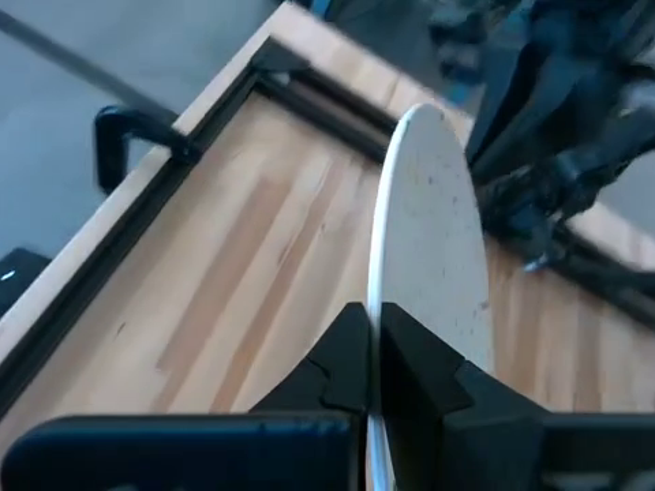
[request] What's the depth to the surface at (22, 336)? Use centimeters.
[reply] ~32.4 cm.
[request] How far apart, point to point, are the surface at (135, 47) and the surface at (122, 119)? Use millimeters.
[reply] ~1550 mm.
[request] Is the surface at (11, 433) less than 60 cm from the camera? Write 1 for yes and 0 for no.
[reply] 1
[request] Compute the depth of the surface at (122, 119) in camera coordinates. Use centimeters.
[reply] ~41.2 cm.
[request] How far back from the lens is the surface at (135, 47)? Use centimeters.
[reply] ~171.2 cm.
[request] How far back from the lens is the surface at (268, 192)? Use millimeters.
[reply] ~488 mm.
